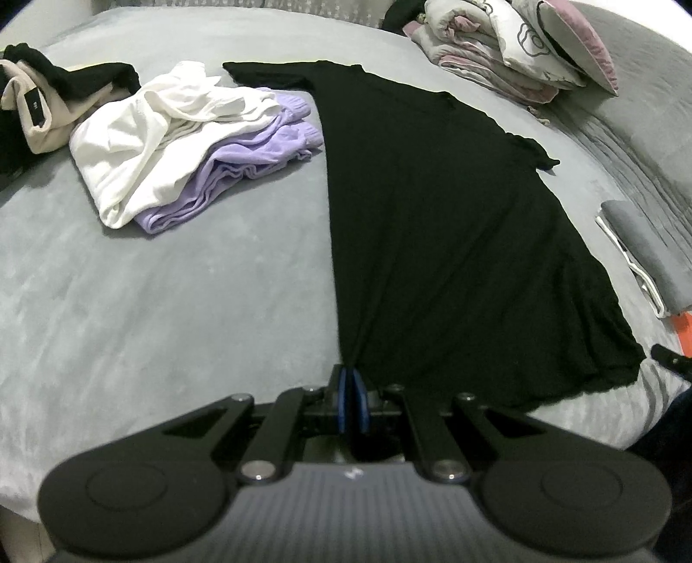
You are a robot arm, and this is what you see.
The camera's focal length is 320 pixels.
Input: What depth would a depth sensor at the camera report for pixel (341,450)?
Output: Depth: 14.7 cm.
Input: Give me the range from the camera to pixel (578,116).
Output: It's 81.2 cm away.
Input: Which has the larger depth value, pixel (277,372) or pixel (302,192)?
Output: Farther: pixel (302,192)
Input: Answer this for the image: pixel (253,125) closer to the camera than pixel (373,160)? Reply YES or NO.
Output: YES
